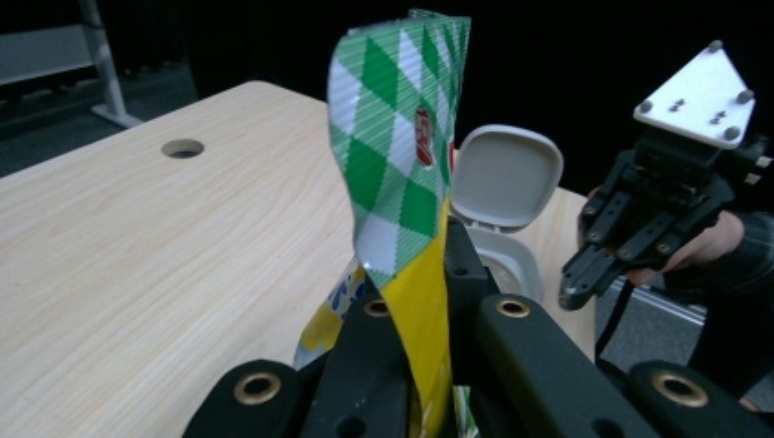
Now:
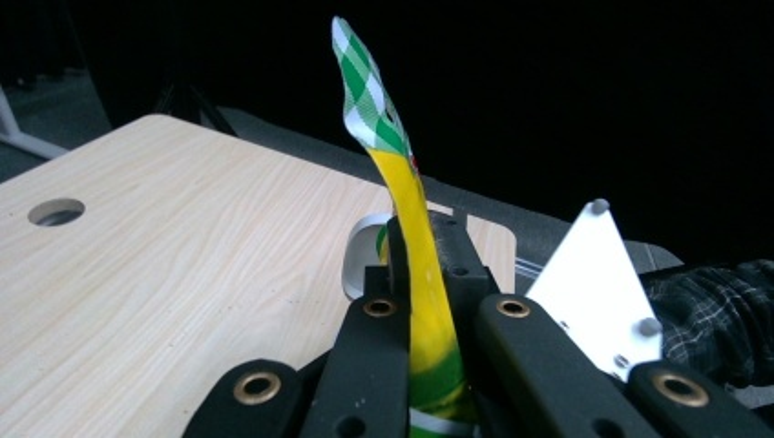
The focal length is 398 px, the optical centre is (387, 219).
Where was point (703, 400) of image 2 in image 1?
on the gripper
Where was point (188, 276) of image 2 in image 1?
[292, 207]
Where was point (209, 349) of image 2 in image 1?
[312, 264]
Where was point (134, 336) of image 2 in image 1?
[249, 247]
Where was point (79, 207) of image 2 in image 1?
[199, 147]
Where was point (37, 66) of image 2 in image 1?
[142, 58]
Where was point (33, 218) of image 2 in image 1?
[165, 151]
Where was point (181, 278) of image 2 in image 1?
[286, 208]
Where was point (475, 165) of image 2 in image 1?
hidden
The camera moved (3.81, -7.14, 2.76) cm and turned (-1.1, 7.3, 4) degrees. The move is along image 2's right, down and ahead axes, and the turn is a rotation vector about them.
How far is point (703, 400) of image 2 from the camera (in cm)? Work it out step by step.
Match in image 1: it moves with the camera, so can't triangulate
Estimated depth ~ 5.4 cm
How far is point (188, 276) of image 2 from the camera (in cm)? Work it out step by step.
Match in image 1: (292, 207)
Lens distortion: small
Corrected for the turn = (292, 207) rotated by (1.1, -7.3, -4) degrees = (235, 207)
Parallax in y = 207 - 276 = -69 px
Pixels from centre = 207 - 219 = -12 px
Depth = (focal length * move down - pixels from centre * move ahead) / parallax = (398 * (-7.14) - (-12) * 2.76) / (-69) = (-2841.72 - (-33.12)) / (-69) = -2808.6 / (-69) = 40.7 cm
